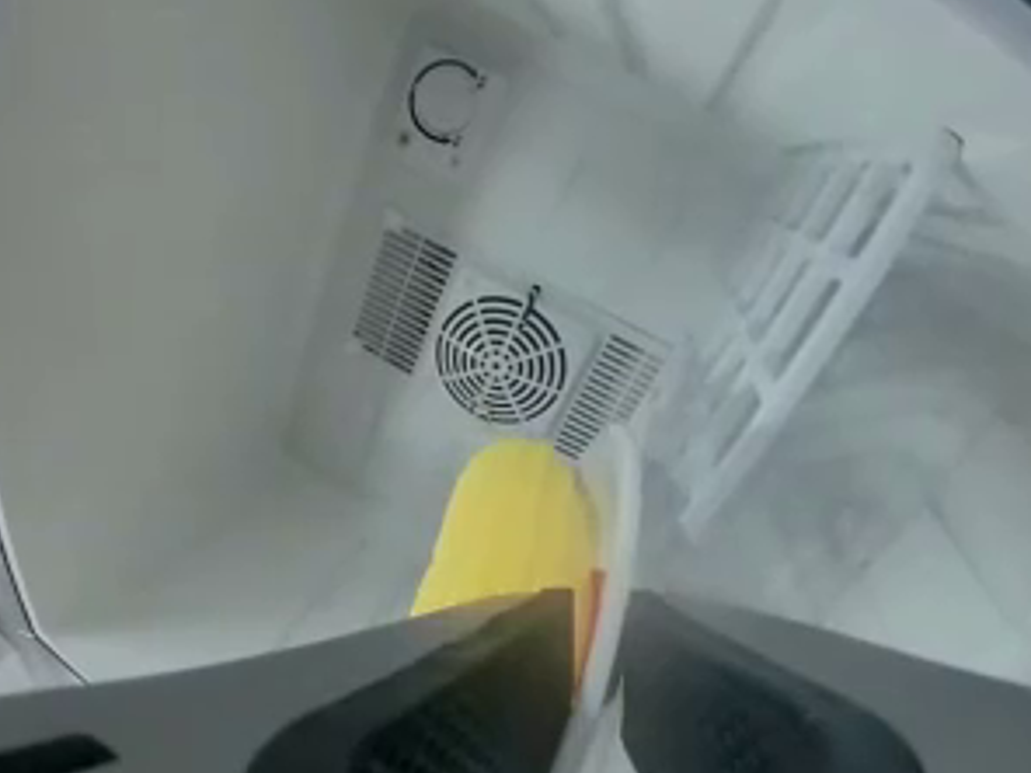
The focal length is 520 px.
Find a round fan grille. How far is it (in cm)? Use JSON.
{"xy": [496, 356], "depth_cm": 31.2}
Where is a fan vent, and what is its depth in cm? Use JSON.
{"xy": [412, 269], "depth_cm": 30.7}
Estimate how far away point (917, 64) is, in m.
0.079
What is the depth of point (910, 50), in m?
0.076
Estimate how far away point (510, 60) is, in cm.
26.3
